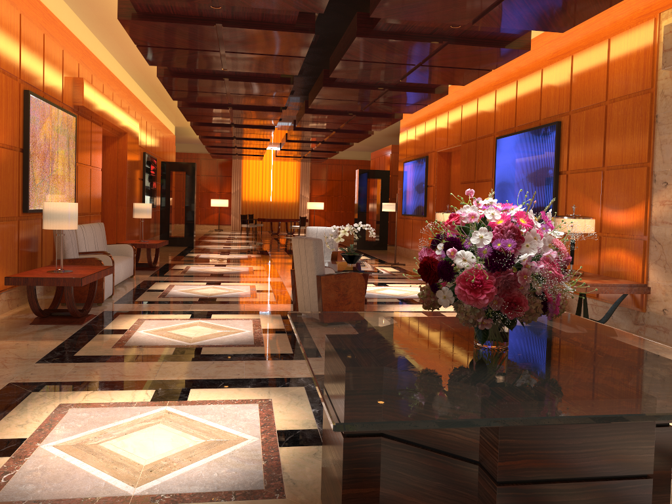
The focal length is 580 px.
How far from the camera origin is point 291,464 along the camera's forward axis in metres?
2.93

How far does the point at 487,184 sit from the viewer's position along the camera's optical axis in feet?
34.2

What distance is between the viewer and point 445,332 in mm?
2673

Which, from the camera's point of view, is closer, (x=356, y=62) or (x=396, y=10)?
(x=396, y=10)

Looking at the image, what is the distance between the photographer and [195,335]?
226 inches

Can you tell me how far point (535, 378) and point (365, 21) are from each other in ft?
18.4

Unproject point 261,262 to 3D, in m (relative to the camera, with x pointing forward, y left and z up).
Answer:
(13.13, 1.68, -0.77)

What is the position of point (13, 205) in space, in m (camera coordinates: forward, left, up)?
(6.64, 3.68, 0.27)

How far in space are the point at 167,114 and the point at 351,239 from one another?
8.68 m

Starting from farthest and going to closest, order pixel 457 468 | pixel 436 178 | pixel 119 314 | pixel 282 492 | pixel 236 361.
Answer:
pixel 436 178, pixel 119 314, pixel 236 361, pixel 282 492, pixel 457 468

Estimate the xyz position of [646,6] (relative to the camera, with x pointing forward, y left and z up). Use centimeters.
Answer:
(641, -343, 245)

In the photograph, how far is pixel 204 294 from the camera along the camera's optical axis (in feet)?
27.4

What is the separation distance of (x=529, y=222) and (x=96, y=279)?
518cm

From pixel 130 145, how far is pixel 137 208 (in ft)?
7.49

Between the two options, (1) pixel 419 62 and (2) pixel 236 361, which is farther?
(1) pixel 419 62

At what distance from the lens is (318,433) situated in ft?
11.0

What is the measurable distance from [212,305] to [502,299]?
18.8ft

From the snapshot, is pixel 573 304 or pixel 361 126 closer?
pixel 573 304

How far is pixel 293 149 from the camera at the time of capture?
2106 centimetres

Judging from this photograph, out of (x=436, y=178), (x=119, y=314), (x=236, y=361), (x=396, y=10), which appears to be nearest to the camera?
(x=236, y=361)

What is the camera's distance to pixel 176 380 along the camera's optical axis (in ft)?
14.0

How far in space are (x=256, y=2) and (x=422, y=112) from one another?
9.30m

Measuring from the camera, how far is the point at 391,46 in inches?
280
